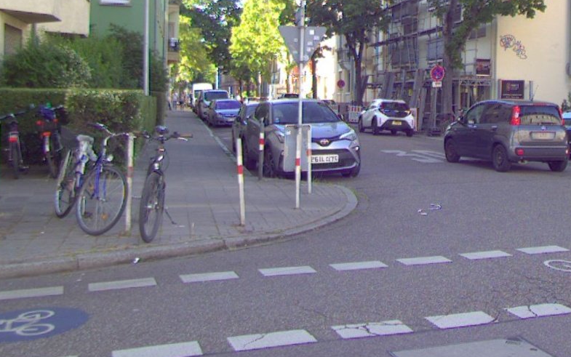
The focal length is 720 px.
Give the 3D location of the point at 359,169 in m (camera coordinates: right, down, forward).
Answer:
(1.54, -0.18, 14.62)

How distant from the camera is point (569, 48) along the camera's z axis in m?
31.4

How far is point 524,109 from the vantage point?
46.7 ft

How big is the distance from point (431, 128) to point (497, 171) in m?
16.3

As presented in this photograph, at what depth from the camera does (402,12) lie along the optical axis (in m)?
42.0

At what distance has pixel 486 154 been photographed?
1537 centimetres

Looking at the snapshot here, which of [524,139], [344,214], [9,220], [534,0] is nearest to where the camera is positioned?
[9,220]

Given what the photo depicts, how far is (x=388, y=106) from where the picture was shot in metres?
29.7

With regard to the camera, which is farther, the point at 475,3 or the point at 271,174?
the point at 475,3

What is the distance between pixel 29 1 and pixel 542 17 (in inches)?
896

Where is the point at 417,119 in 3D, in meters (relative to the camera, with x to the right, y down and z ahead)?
(6.68, -2.84, 35.49)

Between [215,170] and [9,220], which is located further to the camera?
[215,170]

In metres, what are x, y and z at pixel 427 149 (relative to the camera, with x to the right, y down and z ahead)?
(3.84, -0.74, 19.03)

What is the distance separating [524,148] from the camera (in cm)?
1392

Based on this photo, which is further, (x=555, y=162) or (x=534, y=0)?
(x=534, y=0)

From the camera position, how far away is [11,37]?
19.4 metres

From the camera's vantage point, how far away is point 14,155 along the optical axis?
12278mm

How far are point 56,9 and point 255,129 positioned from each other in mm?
9487

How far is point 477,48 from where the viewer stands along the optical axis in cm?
3303

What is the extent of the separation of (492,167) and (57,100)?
8.36 meters

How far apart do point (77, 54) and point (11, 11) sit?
2.97 meters

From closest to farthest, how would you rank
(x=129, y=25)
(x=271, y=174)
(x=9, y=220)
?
(x=9, y=220) < (x=271, y=174) < (x=129, y=25)

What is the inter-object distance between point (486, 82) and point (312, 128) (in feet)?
65.9
